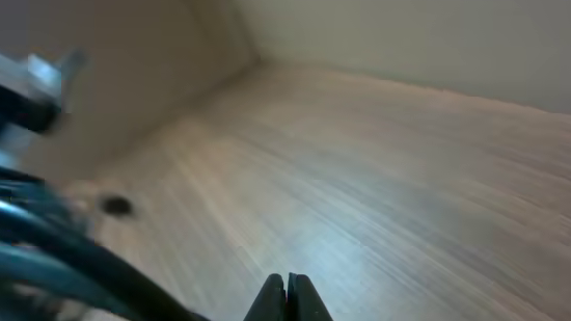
The estimated depth of the point at (x=403, y=311) from the camera is 279 millimeters.
The picture puts the point at (x=351, y=43) at a depth of 645 millimeters.
Between the point at (x=422, y=257) and the point at (x=279, y=104), the one more in the foreground is the point at (x=422, y=257).
The distance from the camera to the point at (x=377, y=43) is 587 millimeters.
